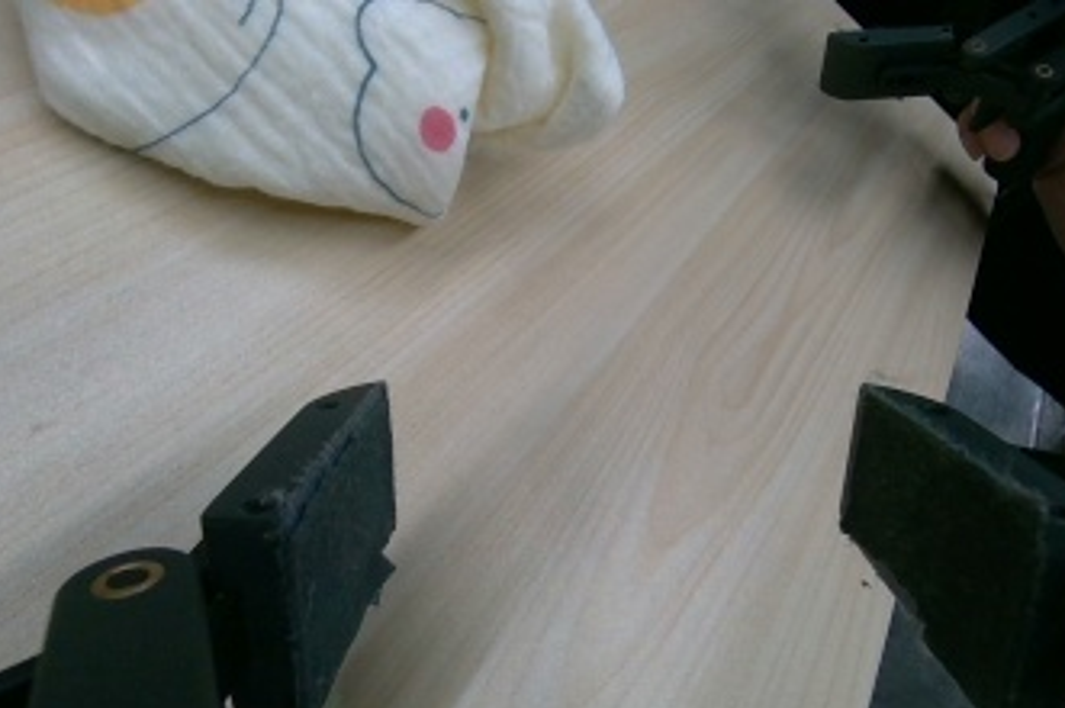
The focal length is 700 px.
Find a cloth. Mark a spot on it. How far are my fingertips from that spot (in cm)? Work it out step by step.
Where the fingertips would meet: at (619, 432), depth ≈ 11.4 cm
Cloth: at (313, 88), depth ≈ 13.4 cm
Forward = object depth - fingertip depth = 13.4 - 11.4 = 2.0 cm
Right of the fingertips ≈ -5.7 cm
Down from the fingertips ≈ -6.5 cm
Distance = √(forward² + right² + down²) = √(2.0² + (-5.7)² + (-6.5)²) = 8.9 cm
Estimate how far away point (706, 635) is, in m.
0.16
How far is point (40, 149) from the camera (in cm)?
13.6
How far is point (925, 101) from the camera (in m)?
0.40
